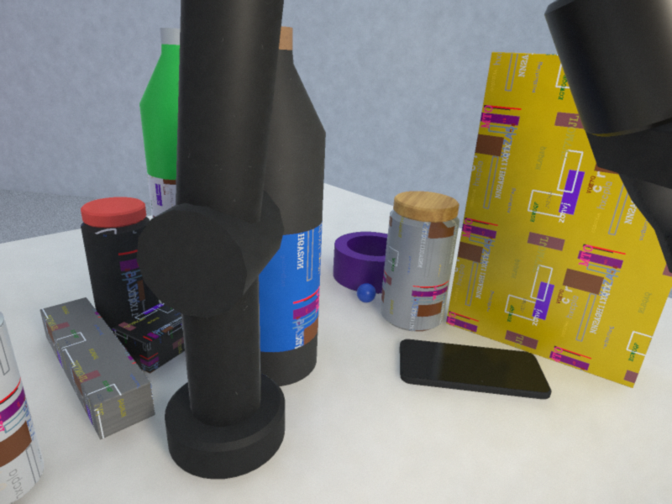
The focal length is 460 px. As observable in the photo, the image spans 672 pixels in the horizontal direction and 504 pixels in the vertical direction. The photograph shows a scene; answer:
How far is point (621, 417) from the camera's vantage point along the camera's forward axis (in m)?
0.42

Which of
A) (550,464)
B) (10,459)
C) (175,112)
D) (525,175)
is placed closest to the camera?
(10,459)

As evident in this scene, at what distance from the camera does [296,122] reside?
35.1cm

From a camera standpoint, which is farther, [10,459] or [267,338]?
[267,338]

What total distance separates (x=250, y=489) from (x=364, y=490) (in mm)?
84

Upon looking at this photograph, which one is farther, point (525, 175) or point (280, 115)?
point (525, 175)

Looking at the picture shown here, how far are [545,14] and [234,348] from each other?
0.27 m

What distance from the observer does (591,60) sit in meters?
0.21

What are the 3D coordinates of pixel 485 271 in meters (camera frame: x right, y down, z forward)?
(0.166, 0.022, 0.507)

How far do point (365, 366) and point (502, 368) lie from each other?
14.0 centimetres

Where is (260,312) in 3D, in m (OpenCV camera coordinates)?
(-0.066, 0.053, 0.403)

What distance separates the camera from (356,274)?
61.2 centimetres

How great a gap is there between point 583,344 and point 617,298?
6.2 centimetres

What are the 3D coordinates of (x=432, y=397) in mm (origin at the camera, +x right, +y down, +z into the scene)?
(91, 138, 433)

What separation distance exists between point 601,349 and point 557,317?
5.0cm

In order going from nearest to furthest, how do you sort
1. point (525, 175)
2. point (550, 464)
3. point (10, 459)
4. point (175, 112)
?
point (10, 459), point (550, 464), point (525, 175), point (175, 112)

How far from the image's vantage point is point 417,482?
0.34 metres

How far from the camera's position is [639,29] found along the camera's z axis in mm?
194

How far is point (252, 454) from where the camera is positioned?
336mm

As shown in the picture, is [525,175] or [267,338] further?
[525,175]

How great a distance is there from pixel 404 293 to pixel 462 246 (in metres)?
0.08

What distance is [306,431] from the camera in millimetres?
386

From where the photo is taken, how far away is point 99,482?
1.087 feet
